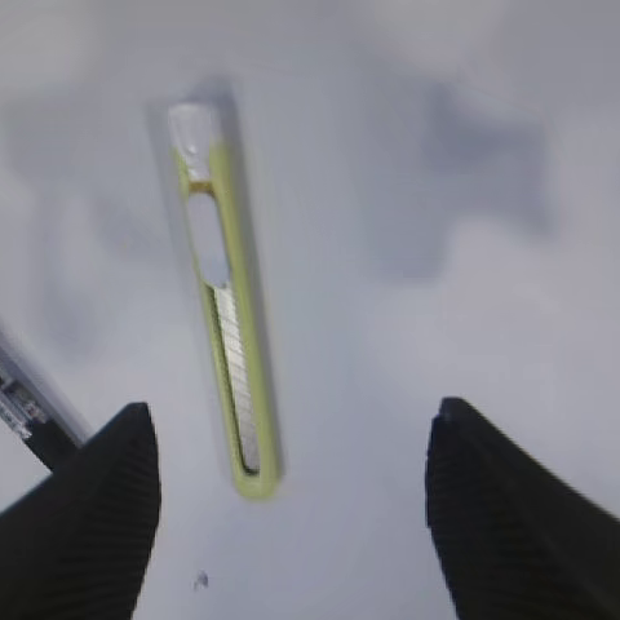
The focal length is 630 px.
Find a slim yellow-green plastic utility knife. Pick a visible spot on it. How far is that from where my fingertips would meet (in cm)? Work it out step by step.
Where the fingertips would meet: pixel (288, 419), depth: about 12.1 cm
Slim yellow-green plastic utility knife: pixel (204, 167), depth: about 18.1 cm
Ahead = object depth - fingertip depth = 18.1 - 12.1 = 6.0 cm
Right of the fingertips: about -2.4 cm
Down from the fingertips: about -5.9 cm
Total distance = sqrt(ahead^2 + right^2 + down^2) = sqrt(6.0^2 + (-2.4)^2 + (-5.9)^2) = 8.8 cm
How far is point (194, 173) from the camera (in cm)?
18.2
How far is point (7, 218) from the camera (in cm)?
21.0
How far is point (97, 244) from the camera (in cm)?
20.6
